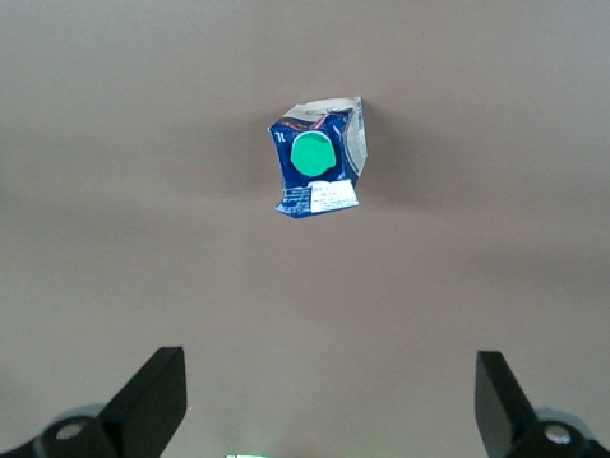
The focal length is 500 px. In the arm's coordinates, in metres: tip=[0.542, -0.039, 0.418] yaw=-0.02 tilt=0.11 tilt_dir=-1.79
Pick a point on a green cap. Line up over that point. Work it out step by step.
Green cap: at (312, 155)
Spot straight below the gripper: (360, 172)
Offset right in the picture ≈ -0.037 m
Offset up in the picture ≈ 0.028 m
Picture right, in the arm's axes = (cos(yaw), sin(yaw)) = (cos(-0.02), sin(-0.02)) = (1.000, -0.020)
Picture up, in the arm's axes = (-sin(yaw), cos(yaw)) = (0.020, 1.000)
Move = offset right · picture right + offset up · picture up = -0.037 · (1.000, -0.020) + 0.028 · (0.020, 1.000) = (-0.036, 0.029) m
Goal = tip + move = (0.542, -0.039) + (-0.036, 0.029) = (0.506, -0.010) m
Length of the move = √((-0.036)² + 0.029²) = 0.046 m
Lined up already (within 0.02 m)? 0.046 ≥ 0.02, so no
